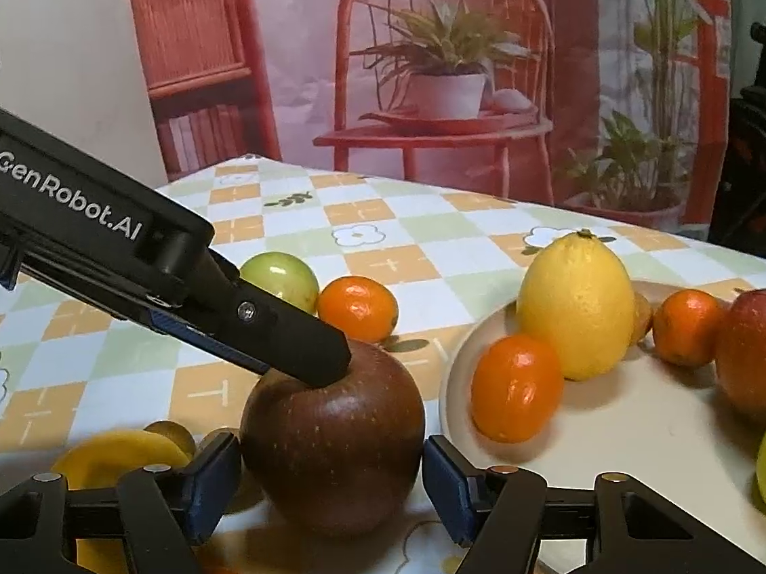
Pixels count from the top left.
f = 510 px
1. So the gripper opens to 100 mm. Is the brownish fruit seen at [334, 454] narrow enough for it? True or false?
true
2. Looking at the brownish fruit seen at [334, 454], would the plate seen at [651, 421] have to come closer to the camera or go farther from it to end up there?
closer
3. From what you can see on screen, is the yellow fruit seen at [575, 301] up or down from the plate seen at [651, 421]?
up
4. Moving the brownish fruit seen at [334, 454] horizontally to reach the plate seen at [651, 421]: right or left?
right
5. If the brownish fruit seen at [334, 454] stays put, which way does the yellow fruit seen at [575, 301] go to reach it, right or left?
left
6. which way does the yellow fruit seen at [575, 301] move in the image to get to the brownish fruit seen at [334, 454], up or down?
down
7. Tell me: is the brownish fruit seen at [334, 454] closer to or farther from the camera than the yellow fruit seen at [575, 301]?
closer
